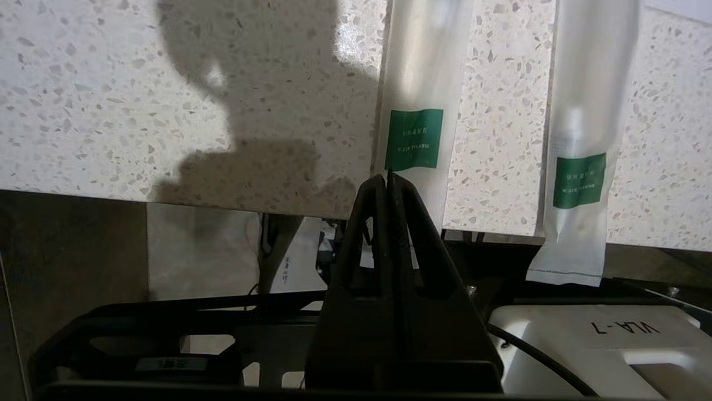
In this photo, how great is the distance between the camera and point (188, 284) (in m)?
1.134

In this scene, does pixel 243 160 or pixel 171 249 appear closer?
pixel 243 160

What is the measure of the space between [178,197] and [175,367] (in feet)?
0.387

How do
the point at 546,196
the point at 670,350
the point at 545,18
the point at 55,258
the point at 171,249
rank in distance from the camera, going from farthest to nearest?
the point at 171,249, the point at 55,258, the point at 670,350, the point at 546,196, the point at 545,18

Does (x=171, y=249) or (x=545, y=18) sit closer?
(x=545, y=18)

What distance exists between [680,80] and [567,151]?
0.078m

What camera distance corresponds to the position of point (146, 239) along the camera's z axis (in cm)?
105.2

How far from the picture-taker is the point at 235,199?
0.177 metres

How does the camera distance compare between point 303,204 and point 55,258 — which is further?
point 55,258

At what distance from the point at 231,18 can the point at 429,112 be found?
93mm

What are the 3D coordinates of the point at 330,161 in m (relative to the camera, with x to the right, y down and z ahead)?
(-0.013, -0.021, 0.178)

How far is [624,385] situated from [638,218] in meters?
0.106

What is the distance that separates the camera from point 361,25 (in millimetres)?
156

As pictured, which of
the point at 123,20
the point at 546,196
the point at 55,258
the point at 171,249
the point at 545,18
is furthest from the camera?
the point at 171,249

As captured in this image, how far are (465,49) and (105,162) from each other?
0.558 ft

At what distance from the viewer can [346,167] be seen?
0.181 meters

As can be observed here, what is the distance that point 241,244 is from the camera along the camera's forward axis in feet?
3.628

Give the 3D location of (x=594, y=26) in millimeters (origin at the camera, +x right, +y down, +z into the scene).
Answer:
(108, -81, 164)

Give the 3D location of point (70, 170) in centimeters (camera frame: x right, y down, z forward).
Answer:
(-12.6, -1.5, 15.9)

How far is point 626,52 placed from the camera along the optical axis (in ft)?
0.550

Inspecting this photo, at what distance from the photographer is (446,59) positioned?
167 millimetres

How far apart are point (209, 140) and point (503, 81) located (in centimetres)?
14.1

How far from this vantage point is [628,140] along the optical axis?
203 millimetres
